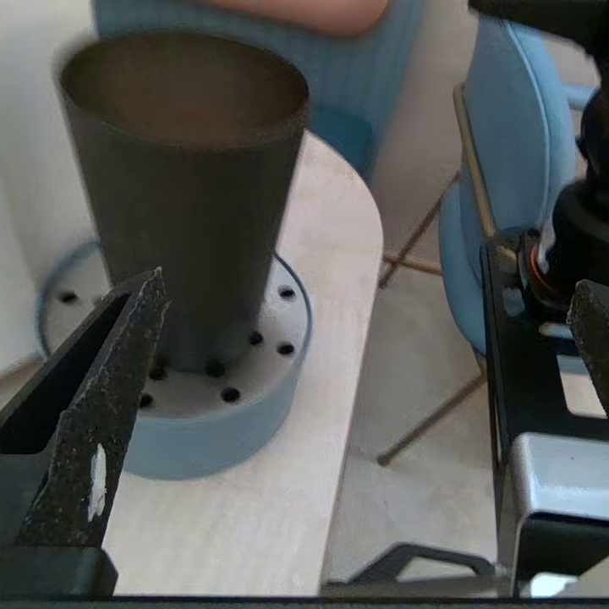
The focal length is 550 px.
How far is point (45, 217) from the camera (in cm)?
23.2
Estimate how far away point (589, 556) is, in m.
0.31
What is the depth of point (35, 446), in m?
0.09
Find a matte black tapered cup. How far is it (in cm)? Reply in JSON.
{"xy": [184, 100], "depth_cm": 20.5}
